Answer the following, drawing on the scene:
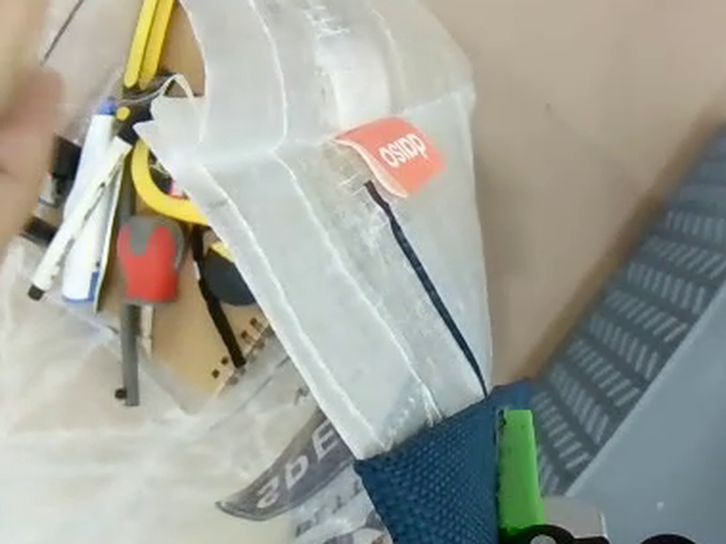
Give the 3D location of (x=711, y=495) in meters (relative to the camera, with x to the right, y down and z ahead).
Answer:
(0.199, 0.128, 0.349)

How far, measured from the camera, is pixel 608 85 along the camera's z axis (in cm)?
32.7

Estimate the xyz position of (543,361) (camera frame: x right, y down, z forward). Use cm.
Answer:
(9.3, 4.6, 34.9)

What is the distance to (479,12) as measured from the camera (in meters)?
0.316

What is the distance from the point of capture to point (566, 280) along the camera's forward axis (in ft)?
1.123

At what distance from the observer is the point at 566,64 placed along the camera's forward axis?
0.323 metres

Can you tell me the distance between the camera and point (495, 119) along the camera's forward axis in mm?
325

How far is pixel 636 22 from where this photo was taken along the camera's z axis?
0.323 metres

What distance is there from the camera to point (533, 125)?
0.328m

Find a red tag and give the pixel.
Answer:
[389,154]

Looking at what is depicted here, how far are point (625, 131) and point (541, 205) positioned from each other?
0.060m

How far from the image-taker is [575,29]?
321 mm
